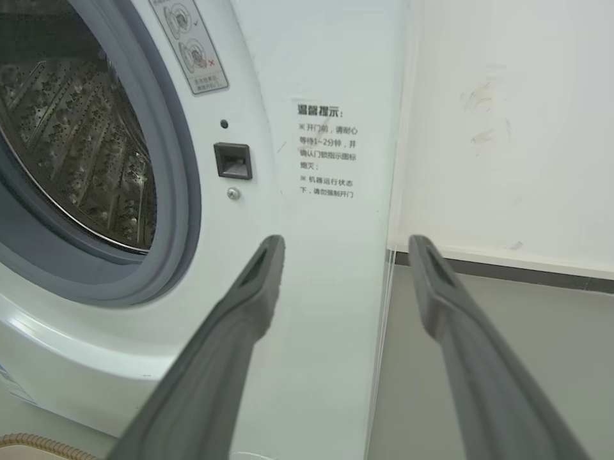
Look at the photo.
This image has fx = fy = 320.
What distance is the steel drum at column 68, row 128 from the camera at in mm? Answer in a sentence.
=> It's 573 millimeters away.
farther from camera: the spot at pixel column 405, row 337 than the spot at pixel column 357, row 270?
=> yep
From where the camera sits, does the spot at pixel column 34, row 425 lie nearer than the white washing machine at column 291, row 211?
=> nope
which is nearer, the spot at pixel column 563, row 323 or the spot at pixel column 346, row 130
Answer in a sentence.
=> I'd say the spot at pixel column 346, row 130.
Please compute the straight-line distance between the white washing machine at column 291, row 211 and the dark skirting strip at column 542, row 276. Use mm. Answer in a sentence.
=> That's roughly 841 millimeters.
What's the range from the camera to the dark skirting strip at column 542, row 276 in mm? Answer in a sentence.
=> That's 743 millimeters.
